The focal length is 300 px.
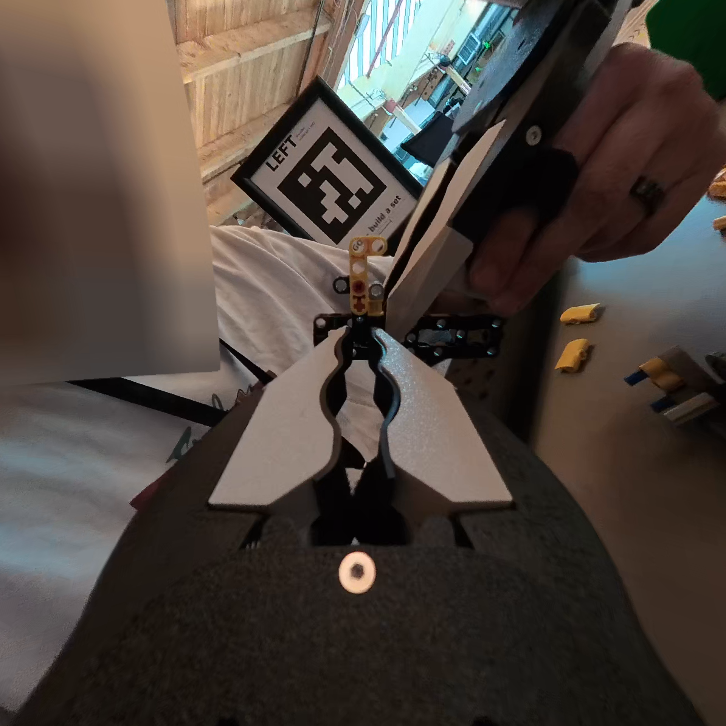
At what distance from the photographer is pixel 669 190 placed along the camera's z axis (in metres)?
0.127

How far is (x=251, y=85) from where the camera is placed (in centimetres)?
392.3

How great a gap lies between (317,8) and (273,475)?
5920 mm

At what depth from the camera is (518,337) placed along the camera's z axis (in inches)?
9.63

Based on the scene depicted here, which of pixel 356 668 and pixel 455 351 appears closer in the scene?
pixel 356 668

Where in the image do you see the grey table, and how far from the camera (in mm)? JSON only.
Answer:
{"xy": [628, 452], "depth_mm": 147}

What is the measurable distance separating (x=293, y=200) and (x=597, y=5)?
1.847ft

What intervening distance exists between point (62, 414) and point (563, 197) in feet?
1.126

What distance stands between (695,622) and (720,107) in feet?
1.310

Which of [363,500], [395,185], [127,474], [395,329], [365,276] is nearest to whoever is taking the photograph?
[365,276]

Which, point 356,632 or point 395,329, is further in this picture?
point 395,329

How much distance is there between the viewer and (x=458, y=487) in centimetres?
6.7

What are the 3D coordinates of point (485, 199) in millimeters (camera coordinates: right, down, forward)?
(46, -61, 114)

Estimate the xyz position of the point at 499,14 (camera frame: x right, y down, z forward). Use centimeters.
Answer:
(188.7, -480.6, 420.6)

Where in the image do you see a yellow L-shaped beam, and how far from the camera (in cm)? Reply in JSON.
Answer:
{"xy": [363, 271], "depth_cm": 12.5}

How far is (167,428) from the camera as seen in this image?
0.261m

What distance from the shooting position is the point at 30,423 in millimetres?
221

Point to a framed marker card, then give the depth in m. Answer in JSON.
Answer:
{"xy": [330, 184], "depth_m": 0.583}

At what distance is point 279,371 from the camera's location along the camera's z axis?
0.291 m

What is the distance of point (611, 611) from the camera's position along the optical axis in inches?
1.91
